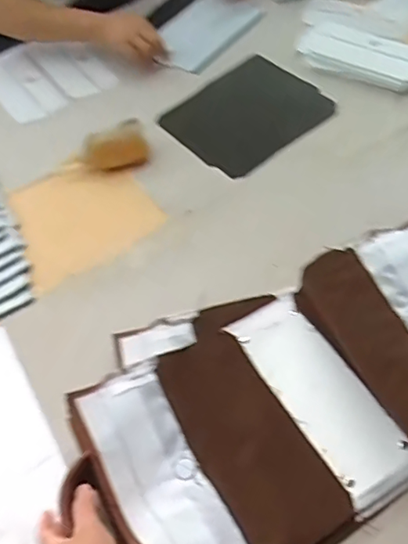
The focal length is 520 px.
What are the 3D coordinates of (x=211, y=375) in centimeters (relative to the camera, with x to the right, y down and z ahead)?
(0.9, 11.9, 59.5)

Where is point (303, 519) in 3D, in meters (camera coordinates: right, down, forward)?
(0.097, 0.243, 0.502)

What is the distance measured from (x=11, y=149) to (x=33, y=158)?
38 millimetres

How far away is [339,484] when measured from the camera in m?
0.53

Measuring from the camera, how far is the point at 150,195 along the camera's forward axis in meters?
0.82

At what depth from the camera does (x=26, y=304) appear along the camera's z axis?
755mm

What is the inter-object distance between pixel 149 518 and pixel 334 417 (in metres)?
0.23

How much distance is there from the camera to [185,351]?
2.019ft

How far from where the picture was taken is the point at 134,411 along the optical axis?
54.5 centimetres

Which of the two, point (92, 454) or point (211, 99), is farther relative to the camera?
point (211, 99)

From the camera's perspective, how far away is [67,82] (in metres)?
1.03

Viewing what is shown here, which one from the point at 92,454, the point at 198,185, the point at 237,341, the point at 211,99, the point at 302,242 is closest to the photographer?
the point at 92,454

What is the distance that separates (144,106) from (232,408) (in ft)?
2.12

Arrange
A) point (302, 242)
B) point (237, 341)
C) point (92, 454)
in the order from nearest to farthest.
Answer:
1. point (92, 454)
2. point (237, 341)
3. point (302, 242)

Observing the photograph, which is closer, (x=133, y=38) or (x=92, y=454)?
(x=92, y=454)

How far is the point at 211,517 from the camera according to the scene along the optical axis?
1.630ft

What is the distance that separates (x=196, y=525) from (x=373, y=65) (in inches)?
31.79

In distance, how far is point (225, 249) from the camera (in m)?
0.75

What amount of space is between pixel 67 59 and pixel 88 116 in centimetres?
16.0

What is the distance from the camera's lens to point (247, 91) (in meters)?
0.91

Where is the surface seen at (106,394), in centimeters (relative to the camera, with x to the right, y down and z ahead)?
(-10.1, 12.9, 54.6)

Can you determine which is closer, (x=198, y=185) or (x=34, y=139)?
(x=198, y=185)

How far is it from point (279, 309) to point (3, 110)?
0.65 metres
